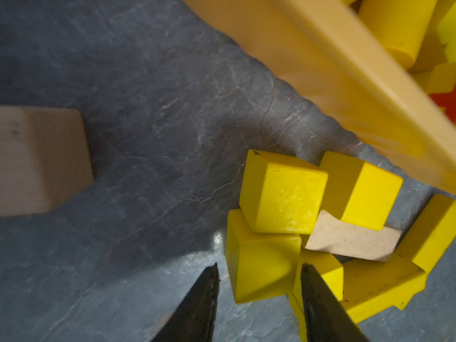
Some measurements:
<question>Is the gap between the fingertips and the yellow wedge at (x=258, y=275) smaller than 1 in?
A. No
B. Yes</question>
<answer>B</answer>
